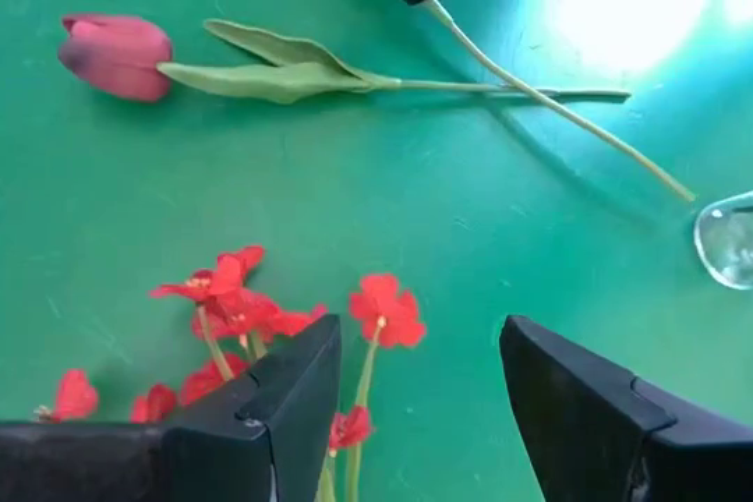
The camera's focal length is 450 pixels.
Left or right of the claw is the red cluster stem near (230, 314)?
Left
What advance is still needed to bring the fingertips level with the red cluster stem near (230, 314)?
Roughly 7.9 centimetres
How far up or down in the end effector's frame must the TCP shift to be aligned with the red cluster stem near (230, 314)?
Down: 3.6 centimetres
